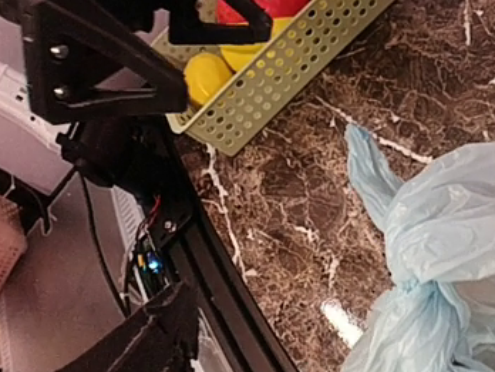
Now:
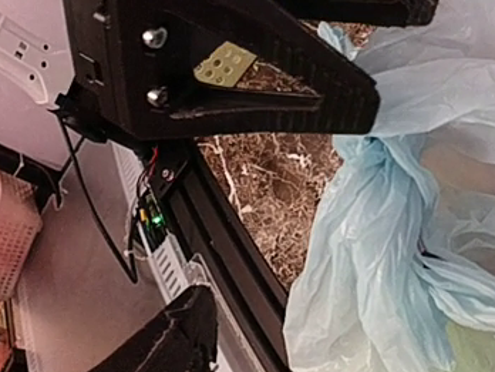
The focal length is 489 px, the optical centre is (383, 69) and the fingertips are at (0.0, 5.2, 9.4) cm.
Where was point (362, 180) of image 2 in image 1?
[418, 310]
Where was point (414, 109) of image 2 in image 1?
[468, 261]
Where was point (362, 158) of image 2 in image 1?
[418, 293]
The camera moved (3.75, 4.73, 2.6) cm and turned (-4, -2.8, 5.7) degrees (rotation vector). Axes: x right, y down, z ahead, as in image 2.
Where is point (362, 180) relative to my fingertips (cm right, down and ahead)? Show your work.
In image 1: (418, 310)
Lens distortion: noticeable, but triangulation still works here
With the camera's turn undone = (418, 310) rotated by (4, 2.8, -5.7) degrees = (462, 265)
Parallax in x = 462 - 362 = 100 px
Pixels from centre = 462 - 383 = 79 px
Depth = (focal length * move right - pixels from centre * move ahead) / parallax = (489 * 3.75 - 79 * 2.6) / 100 = (1833.75 - 205.4) / 100 = 1628.35 / 100 = 16.3 cm
Right of the camera = (x - centre x) * depth / focal length = (362 - 383) * 16.3 / 489 = -0.7 cm
Down from the camera = (y - centre y) * depth / focal length = (180 - 69) * 16.3 / 489 = 3.7 cm
From the fingertips = (right, down, depth) - fingertips = (-0.7, 3.7, 16.3) - (0.0, 5.2, 9.4) = (-0.7, -1.5, 6.9) cm
Would closing now pinch that exact spot? no
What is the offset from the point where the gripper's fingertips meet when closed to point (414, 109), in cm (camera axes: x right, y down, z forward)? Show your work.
In image 1: (468, 261)
Lens distortion: too large to triangulate
Estimated depth ~ 15.4 cm
Right of the camera = (x - centre x) * depth / focal length = (414 - 383) * 15.4 / 489 = 1.0 cm
Down from the camera = (y - centre y) * depth / focal length = (109 - 69) * 15.4 / 489 = 1.3 cm
From the fingertips = (right, down, depth) - fingertips = (1.0, 1.3, 15.4) - (0.0, 5.2, 9.4) = (1.0, -3.9, 6.0) cm
Would closing now pinch that exact spot? no
